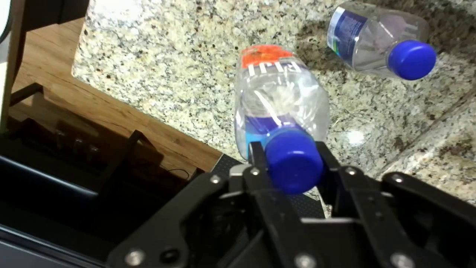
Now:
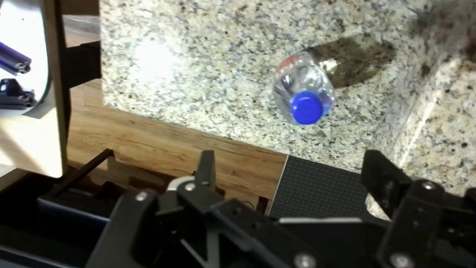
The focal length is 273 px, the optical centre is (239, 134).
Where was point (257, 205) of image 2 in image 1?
[192, 175]
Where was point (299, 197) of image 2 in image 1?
hidden
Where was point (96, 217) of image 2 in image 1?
[15, 163]
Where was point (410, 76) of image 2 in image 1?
[383, 139]
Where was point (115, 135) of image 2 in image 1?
[48, 70]
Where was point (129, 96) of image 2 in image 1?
[107, 76]
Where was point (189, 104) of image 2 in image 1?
[175, 103]
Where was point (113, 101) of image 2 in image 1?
[86, 75]
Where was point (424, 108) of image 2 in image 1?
hidden
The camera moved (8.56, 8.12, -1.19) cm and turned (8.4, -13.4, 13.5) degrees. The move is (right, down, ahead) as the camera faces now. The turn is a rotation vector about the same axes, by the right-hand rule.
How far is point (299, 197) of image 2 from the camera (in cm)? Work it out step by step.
In image 1: hidden, so can't triangulate
Depth by eye ≈ 153.0 cm
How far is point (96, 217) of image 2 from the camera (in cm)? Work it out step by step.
In image 1: (15, 163)
Lens distortion: small
Corrected for the turn = (15, 163) rotated by (-8.4, 13.4, -13.5) degrees = (115, 237)
Parallax in y = 237 − 217 = 20 px
Pixels from centre = 237 − 134 = 103 px
Depth = (focal length × move down − pixels from centre × move ahead) / parallax = (273 × 8.12 − 103 × (-1.19)) / 20 = (2216.76 − (-122.57)) / 20 = 2339.33 / 20 = 117.0 cm
